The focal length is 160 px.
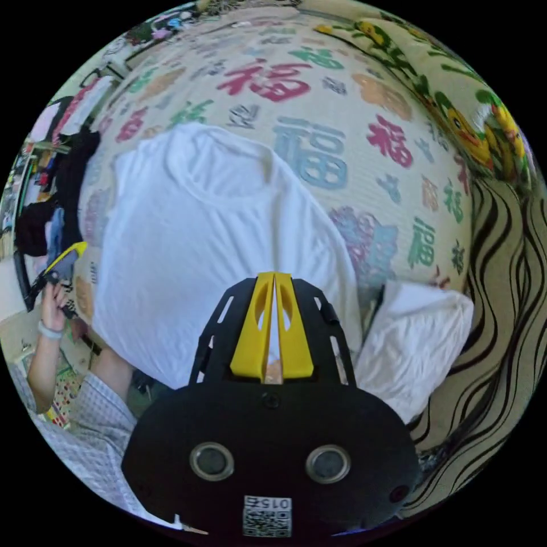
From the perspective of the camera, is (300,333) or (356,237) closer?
(300,333)

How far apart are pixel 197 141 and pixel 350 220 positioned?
318 mm

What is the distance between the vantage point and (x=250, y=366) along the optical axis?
61 mm

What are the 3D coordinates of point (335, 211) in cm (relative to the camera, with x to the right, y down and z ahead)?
(11.6, -11.9, 26.2)

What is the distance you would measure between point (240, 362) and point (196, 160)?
30.6 centimetres

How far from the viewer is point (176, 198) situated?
230 millimetres

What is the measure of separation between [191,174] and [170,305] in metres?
0.235

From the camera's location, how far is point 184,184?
22.5 centimetres

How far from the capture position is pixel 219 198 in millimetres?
227

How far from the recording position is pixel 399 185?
0.253 metres

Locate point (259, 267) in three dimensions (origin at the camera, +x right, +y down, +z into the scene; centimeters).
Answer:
(-1.8, -1.7, 24.8)

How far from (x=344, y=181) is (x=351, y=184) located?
1.6 cm

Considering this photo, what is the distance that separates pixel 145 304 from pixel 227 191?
0.265m

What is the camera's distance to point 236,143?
209 millimetres

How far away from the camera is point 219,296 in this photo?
0.255 meters

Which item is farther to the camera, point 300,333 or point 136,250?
point 136,250

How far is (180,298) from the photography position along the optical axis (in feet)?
0.846

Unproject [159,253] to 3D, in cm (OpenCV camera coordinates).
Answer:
(-19.9, -4.5, 24.6)

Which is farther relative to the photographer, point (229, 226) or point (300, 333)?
point (229, 226)

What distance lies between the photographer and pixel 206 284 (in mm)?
252

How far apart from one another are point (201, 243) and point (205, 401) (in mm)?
239
